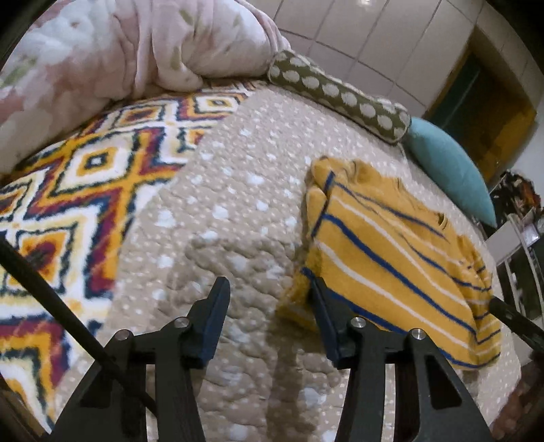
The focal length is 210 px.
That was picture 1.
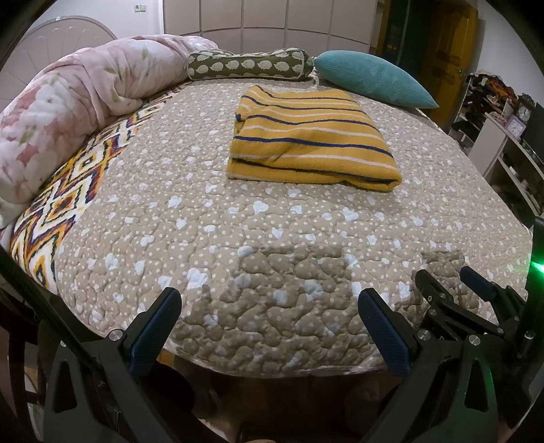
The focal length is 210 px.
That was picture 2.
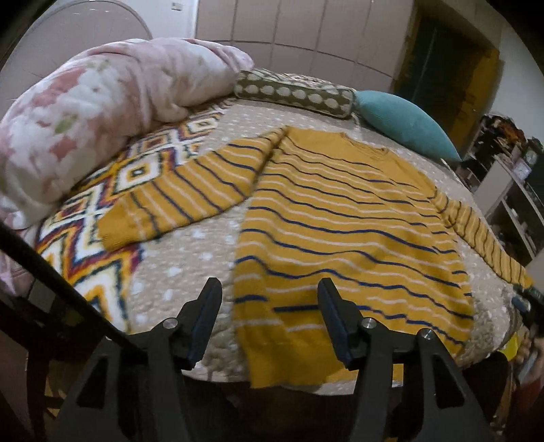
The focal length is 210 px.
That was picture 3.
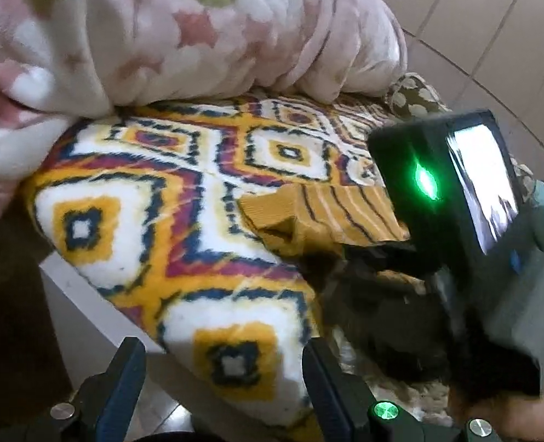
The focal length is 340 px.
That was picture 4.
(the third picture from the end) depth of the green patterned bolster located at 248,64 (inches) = 20
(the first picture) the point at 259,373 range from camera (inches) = 4
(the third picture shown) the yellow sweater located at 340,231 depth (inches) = 11
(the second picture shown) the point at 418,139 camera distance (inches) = 15
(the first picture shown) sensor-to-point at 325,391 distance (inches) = 4
